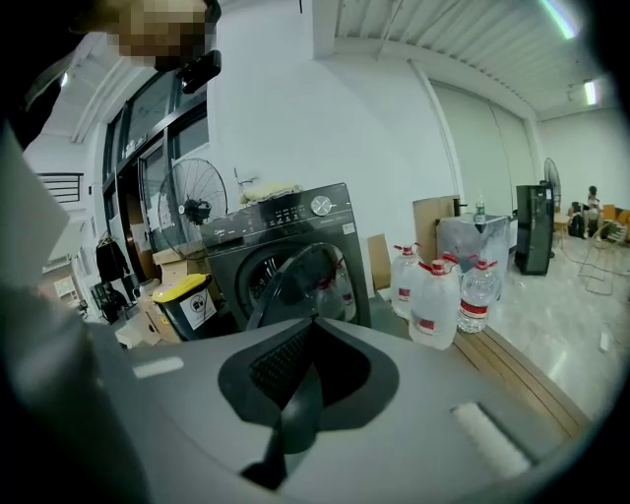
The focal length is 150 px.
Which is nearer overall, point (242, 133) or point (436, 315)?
point (436, 315)

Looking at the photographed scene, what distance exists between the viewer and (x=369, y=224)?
123.9cm

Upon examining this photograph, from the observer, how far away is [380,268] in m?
1.27

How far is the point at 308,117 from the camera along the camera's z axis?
40.74 inches

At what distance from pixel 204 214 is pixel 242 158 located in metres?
0.58

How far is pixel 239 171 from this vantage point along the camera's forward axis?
3.762 feet

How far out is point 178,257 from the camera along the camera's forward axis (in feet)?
3.64

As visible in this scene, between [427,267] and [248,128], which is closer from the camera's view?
[427,267]

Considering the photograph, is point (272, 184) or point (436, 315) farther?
point (436, 315)

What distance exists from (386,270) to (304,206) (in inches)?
43.18

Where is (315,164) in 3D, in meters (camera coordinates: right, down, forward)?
(0.002, -0.689, 1.136)

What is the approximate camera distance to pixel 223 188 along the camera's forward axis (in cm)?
116.5

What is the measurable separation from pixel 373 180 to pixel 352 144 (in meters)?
0.36

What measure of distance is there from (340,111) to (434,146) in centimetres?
96.7

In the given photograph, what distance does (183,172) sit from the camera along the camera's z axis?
1414 millimetres

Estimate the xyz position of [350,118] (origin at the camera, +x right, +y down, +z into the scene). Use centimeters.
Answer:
(30.8, -112.3, 103.1)

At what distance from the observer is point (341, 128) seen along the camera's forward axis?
1056 mm
